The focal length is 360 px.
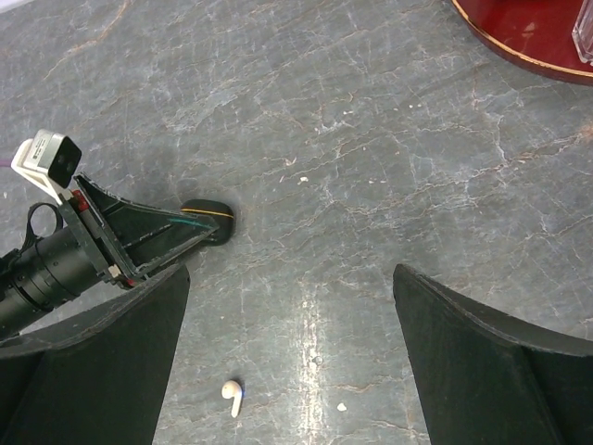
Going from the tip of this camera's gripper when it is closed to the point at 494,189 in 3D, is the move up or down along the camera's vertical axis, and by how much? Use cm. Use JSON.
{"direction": "up", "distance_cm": 4.8}

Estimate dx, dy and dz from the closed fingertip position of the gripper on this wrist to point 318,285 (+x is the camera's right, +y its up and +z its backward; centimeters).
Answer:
(2.3, -3.5, -17.5)

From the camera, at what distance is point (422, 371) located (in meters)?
0.115

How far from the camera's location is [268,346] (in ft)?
1.082

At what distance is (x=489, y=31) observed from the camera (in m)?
0.308

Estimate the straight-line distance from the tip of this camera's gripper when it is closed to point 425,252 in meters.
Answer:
0.184

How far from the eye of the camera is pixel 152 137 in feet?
1.409

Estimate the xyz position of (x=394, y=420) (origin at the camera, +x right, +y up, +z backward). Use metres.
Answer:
(0.078, -0.155, -0.282)

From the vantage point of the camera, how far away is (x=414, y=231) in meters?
0.304

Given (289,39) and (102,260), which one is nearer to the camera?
(102,260)

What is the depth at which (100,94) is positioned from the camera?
479mm

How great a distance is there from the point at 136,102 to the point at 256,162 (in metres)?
0.198

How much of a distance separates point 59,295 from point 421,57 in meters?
0.380

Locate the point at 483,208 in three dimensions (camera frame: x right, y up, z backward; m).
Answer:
(0.151, 0.012, -0.288)

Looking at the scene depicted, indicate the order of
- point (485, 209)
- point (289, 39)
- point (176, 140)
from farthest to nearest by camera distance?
point (176, 140) > point (289, 39) > point (485, 209)

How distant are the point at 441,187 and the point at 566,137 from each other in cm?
9.8

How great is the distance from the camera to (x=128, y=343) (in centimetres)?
9.6

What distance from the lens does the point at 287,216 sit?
348 millimetres

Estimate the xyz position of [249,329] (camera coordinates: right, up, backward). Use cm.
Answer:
(-4.2, -10.0, -33.9)

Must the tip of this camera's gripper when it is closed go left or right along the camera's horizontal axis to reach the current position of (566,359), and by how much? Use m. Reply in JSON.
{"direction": "right", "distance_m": 0.044}

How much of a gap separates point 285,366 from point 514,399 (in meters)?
0.274

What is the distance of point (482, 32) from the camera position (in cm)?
28.9

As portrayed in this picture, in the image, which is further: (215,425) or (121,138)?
(121,138)

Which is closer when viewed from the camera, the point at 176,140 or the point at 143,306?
the point at 143,306

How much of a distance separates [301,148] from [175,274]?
245 mm

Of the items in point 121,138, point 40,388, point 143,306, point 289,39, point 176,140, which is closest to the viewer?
point 40,388

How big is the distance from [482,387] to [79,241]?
0.301m
